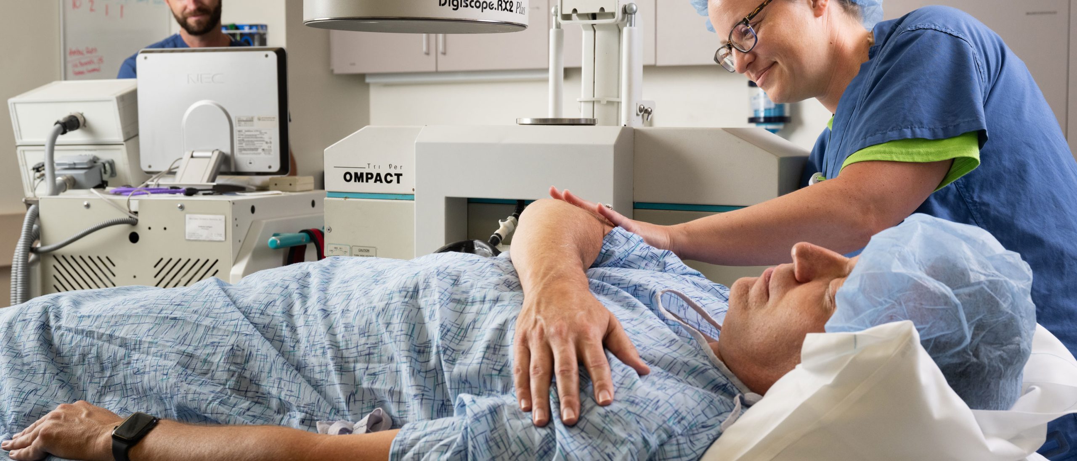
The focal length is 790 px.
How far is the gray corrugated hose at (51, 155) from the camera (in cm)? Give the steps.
Endpoints: (55, 124), (48, 195)
Physical size ≈ 19.0 cm
Size in the image = sqrt((55 - 48)^2 + (195 - 124)^2) = 71 px
Depth = focal length * physical size / size in the image = 790 * 19.0 / 71 = 211.4 cm
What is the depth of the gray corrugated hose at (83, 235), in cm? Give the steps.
Endpoints: (31, 252), (135, 218)
Physical size ≈ 26.7 cm
Size in the image = sqrt((135 - 31)^2 + (252 - 218)^2) = 109 px
Depth = focal length * physical size / size in the image = 790 * 26.7 / 109 = 193.5 cm
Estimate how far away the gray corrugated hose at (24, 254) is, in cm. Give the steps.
Endpoints: (31, 205), (16, 304)
Physical size ≈ 24.6 cm
Size in the image = sqrt((31 - 16)^2 + (304 - 205)^2) = 100 px
Depth = focal length * physical size / size in the image = 790 * 24.6 / 100 = 194.3 cm
